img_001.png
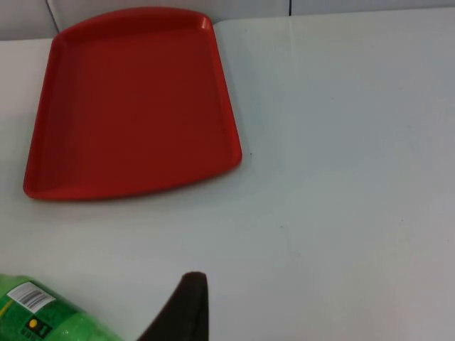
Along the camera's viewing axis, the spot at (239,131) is 55.4 centimetres out.
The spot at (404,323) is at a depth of 38.4 centimetres.
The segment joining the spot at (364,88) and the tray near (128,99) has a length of 32.3 centimetres.
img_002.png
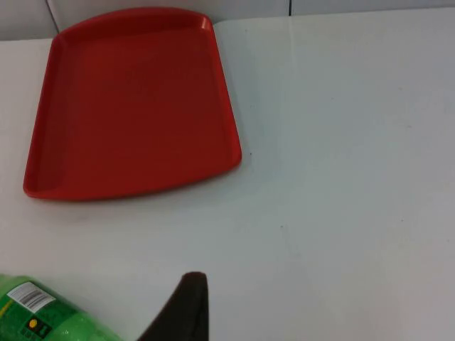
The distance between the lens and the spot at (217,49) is 65.3 centimetres.
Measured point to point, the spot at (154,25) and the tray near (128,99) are 17.0 centimetres apart.
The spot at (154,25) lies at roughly 70.5 centimetres from the camera.
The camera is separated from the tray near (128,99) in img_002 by 60.7 centimetres.
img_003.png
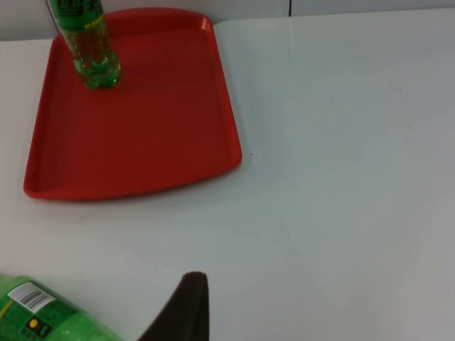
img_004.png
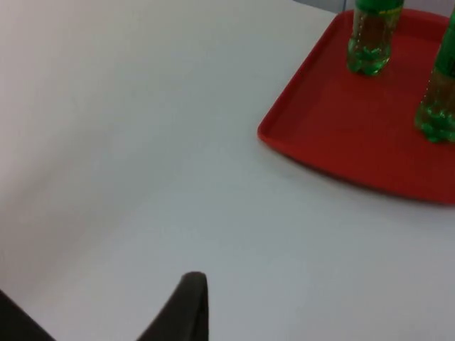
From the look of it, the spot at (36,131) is 59.1 centimetres from the camera.
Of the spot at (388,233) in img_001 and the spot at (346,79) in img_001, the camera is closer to the spot at (388,233) in img_001.
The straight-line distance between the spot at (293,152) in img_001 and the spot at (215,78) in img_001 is 17.9 centimetres.
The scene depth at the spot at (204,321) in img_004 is 10.1 centimetres.
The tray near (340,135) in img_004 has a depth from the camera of 55.6 centimetres.
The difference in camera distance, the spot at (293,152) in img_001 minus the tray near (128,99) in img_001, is -8.3 centimetres.
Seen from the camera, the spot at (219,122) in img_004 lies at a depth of 58.8 centimetres.
